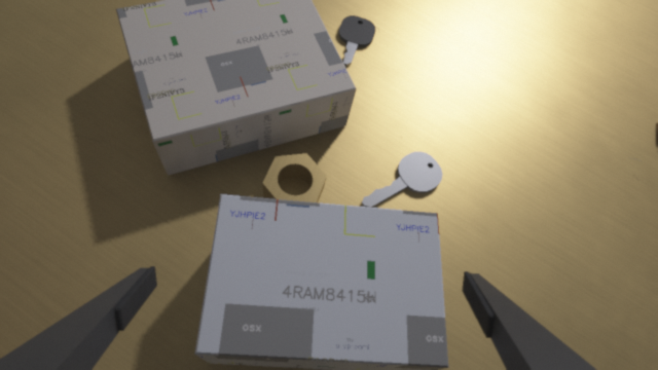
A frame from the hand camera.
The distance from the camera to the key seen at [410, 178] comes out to 28 cm.
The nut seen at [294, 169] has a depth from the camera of 27 cm.
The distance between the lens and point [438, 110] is 31 cm.
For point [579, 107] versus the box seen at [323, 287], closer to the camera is the box seen at [323, 287].
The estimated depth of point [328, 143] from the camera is 29 cm.
